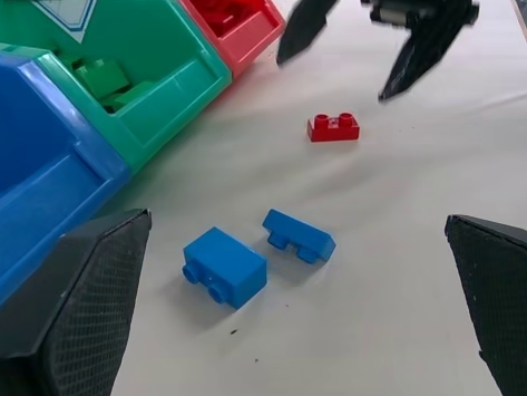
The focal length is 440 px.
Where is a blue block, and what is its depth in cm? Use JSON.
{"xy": [227, 267], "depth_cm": 17.9}
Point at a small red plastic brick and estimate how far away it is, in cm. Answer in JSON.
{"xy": [324, 129], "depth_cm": 27.6}
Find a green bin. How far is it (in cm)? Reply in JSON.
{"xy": [143, 69], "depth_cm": 30.0}
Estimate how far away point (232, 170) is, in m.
0.257
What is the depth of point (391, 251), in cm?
20.5
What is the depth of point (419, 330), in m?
0.169
